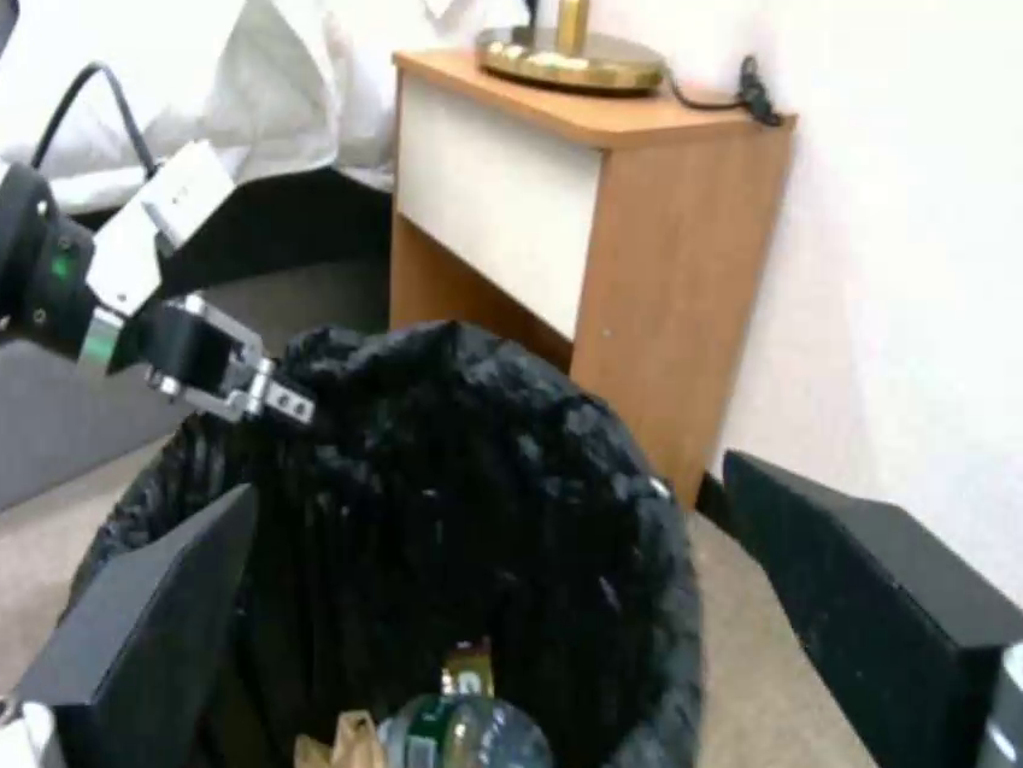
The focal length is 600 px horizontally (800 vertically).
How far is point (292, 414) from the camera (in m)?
0.339
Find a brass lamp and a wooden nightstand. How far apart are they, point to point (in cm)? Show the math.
Brass lamp: at (563, 56), depth ≈ 63.9 cm
Wooden nightstand: at (591, 228), depth ≈ 56.3 cm
Gap across the image ≈ 15.9 cm
Depth gap = 63.9 - 56.3 = 7.6 cm
Distance = sqrt(gap across the image^2 + depth gap^2) = sqrt(15.9^2 + 7.6^2) = 17.6 cm
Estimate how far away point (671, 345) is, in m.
0.698
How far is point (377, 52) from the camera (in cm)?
82.6
